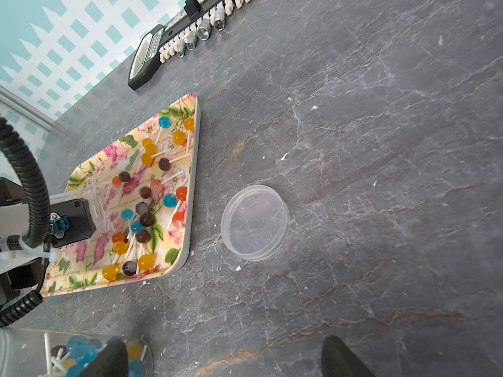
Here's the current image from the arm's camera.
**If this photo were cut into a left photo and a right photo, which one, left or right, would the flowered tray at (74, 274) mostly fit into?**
left

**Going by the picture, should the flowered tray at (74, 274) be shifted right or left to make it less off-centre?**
right

